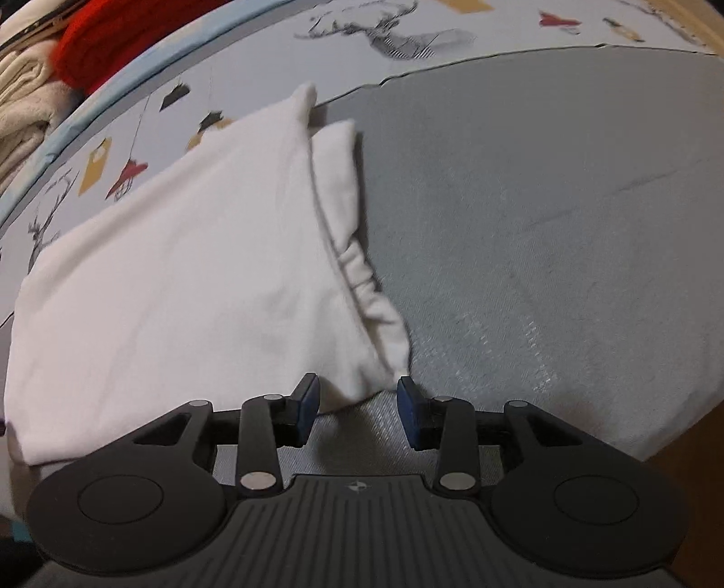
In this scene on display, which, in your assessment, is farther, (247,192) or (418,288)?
(247,192)

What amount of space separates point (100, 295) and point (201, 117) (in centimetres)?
23.7

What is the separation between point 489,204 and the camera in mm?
202

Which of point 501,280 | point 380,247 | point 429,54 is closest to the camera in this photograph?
point 501,280

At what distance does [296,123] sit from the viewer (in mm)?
230

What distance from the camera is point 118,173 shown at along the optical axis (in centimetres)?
34.2

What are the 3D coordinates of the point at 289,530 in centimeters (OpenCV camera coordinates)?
(-1.1, 3.6, 4.5)

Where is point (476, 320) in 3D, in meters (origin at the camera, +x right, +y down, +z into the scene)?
(0.065, 0.008, 0.179)

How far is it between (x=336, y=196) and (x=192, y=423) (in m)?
0.164

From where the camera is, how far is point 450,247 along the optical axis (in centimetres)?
19.9

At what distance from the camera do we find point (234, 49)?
0.390 m

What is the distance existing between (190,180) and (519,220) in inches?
10.03

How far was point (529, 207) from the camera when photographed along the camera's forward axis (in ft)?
0.640

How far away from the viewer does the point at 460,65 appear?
25.9cm

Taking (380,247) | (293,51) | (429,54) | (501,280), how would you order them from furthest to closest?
1. (293,51)
2. (429,54)
3. (380,247)
4. (501,280)

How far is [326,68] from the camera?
0.299 m

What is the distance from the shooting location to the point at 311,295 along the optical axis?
0.182m

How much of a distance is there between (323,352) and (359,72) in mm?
283

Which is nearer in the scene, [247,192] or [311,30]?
[247,192]

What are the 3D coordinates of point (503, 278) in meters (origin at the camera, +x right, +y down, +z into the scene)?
(0.084, -0.016, 0.183)

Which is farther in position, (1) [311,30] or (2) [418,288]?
(1) [311,30]

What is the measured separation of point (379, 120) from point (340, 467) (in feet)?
0.838

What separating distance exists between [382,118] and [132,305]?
0.249 metres
